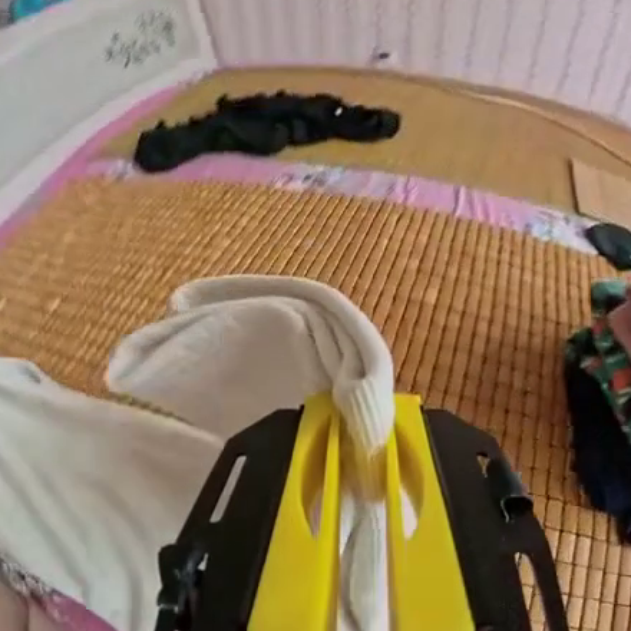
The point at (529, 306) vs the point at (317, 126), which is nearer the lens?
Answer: Pretty sure it's the point at (529, 306).
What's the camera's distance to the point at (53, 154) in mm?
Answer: It's about 1560 mm away.
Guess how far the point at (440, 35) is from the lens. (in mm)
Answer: Looks like 1709 mm.
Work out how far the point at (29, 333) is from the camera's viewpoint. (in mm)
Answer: 873 mm.
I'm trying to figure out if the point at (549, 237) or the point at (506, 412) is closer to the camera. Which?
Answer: The point at (506, 412) is nearer.
